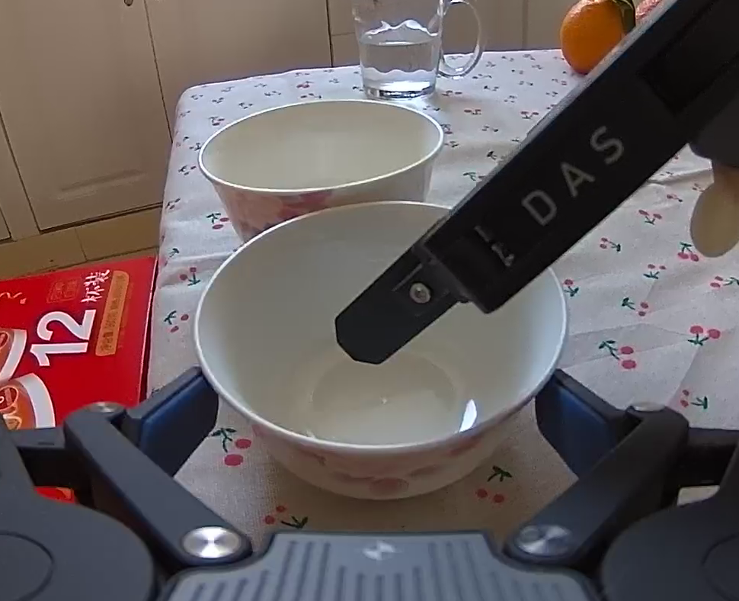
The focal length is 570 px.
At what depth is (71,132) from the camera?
107.4cm

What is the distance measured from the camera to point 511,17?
117.3 cm

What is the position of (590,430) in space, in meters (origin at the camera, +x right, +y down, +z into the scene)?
(0.045, 0.028, 0.109)

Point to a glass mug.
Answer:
[404,34]

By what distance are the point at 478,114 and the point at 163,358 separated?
0.978 feet

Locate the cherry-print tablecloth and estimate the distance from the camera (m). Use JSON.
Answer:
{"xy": [637, 278], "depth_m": 0.247}

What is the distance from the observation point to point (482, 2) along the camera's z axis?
3.722 feet

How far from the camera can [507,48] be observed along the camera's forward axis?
1.219m

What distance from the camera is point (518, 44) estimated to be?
122.0 cm

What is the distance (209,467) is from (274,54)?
1.092 meters

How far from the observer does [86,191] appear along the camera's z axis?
1167mm

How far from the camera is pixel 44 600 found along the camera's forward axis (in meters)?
0.046

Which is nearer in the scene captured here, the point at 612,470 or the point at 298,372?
the point at 612,470

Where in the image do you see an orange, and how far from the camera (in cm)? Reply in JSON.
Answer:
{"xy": [595, 38], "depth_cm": 45.0}

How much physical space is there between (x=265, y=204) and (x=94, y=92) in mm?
1063

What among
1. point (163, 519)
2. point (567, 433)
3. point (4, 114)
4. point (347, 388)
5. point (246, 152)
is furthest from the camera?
point (4, 114)

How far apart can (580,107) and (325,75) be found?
456mm

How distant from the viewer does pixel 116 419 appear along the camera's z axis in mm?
100

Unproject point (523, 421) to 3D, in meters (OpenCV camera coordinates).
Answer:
(0.053, 0.043, 0.190)

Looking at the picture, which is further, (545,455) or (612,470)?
(545,455)
